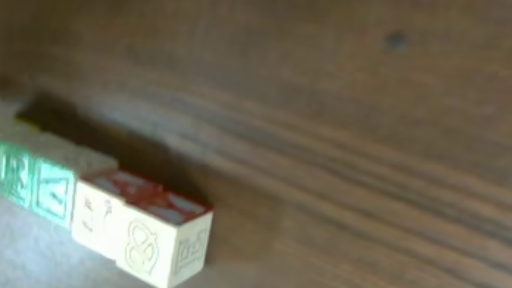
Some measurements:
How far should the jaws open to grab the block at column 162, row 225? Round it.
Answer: Approximately 0.04 metres.
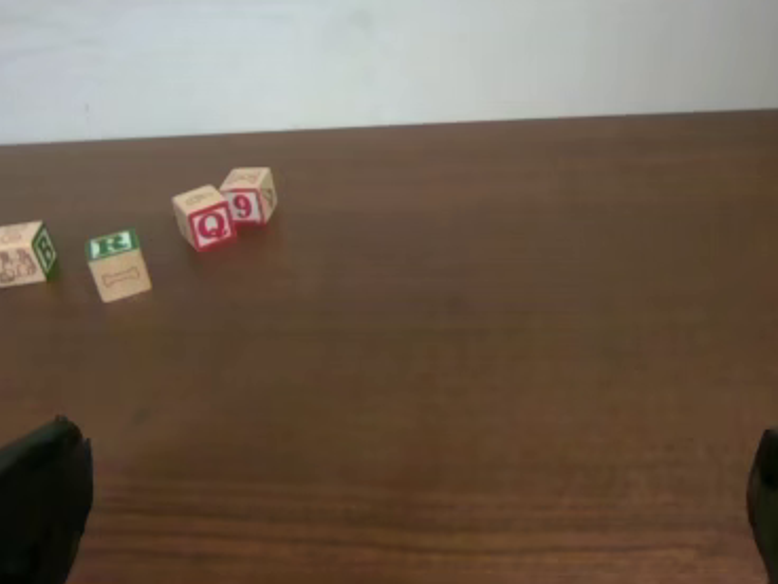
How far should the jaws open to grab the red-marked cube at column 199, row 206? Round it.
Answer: Approximately 0.03 metres.
